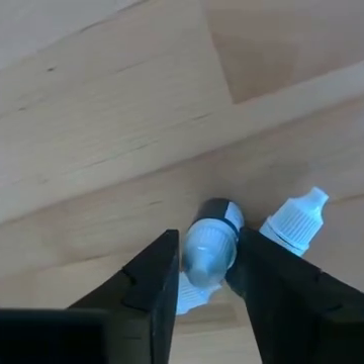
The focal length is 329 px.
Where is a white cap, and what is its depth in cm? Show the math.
Pixel: (294, 219)
Opposite edges: (282, 205), (320, 229)
Apparent size = √((320 − 282)² + (229 − 205)²) = 45 px
True size ≈ 1.5 cm
Depth = focal length × true size ÷ apparent size = 329 × 1.5 ÷ 45 = 11.0 cm
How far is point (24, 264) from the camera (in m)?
0.17
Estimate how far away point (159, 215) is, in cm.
14.1
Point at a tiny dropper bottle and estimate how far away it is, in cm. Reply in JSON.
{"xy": [208, 249], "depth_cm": 10.0}
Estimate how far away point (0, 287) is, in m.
0.17
